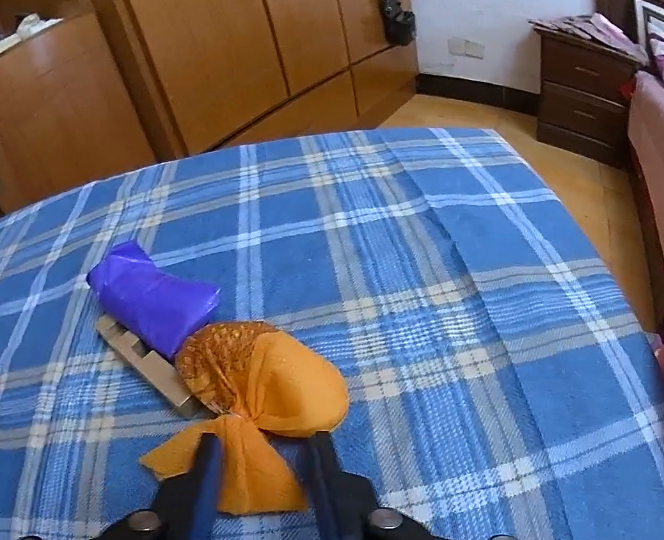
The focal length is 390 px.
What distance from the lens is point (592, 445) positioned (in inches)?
4.31

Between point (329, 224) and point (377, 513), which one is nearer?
point (377, 513)

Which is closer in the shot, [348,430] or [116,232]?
[348,430]

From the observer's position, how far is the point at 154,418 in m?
0.136

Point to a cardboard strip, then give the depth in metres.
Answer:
[149, 366], 0.143 metres

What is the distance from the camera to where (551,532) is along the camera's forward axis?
0.298 feet

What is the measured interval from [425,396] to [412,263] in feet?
0.233

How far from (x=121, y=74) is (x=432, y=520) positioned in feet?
2.815

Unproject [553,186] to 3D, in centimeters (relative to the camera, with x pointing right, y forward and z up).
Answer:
(80.8, 126.0, 33.3)

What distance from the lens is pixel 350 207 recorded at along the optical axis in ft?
0.743

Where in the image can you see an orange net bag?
(270,385)

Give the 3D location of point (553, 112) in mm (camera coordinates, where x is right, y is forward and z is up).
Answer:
(950, 1401, 703)

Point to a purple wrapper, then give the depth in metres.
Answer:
(156, 295), 0.158 metres

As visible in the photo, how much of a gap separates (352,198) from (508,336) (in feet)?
0.402

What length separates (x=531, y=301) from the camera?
0.528 feet

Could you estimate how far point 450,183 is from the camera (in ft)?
0.780

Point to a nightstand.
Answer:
(577, 78)

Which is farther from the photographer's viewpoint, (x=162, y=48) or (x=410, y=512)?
(x=162, y=48)

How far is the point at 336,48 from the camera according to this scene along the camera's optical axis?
3.893 feet

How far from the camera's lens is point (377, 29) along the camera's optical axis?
4.608ft

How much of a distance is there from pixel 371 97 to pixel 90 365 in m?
1.569
